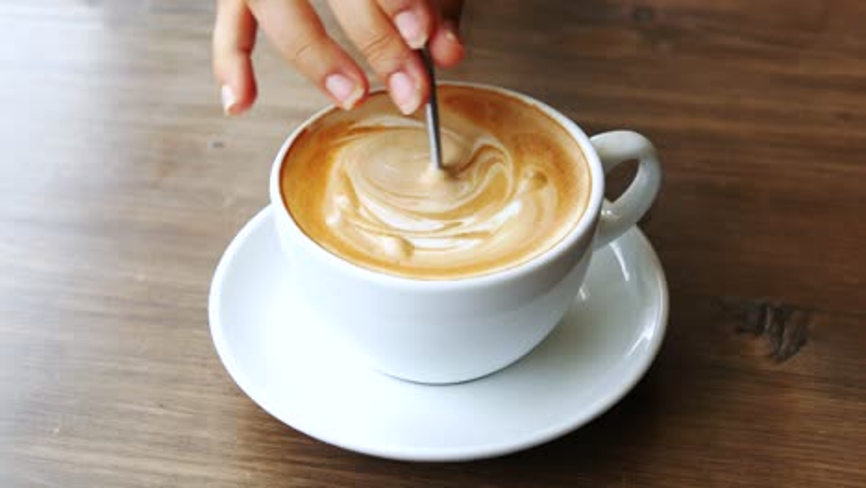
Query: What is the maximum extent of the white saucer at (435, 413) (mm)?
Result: About 142 millimetres
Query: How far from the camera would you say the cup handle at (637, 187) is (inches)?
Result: About 19.9 inches
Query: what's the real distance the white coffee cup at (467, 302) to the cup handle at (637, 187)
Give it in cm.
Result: About 9.0 centimetres
